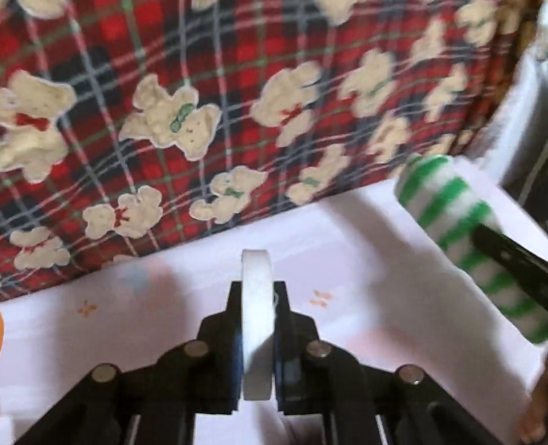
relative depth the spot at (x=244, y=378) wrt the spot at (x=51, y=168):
-0.062 meters.
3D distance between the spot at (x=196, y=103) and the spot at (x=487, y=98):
0.415 meters.
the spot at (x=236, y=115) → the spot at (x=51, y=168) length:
0.137 meters.
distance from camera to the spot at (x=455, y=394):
0.190 meters.
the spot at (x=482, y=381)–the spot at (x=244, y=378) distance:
0.245 meters.
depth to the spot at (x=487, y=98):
0.334 meters.
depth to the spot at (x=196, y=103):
0.184 meters.
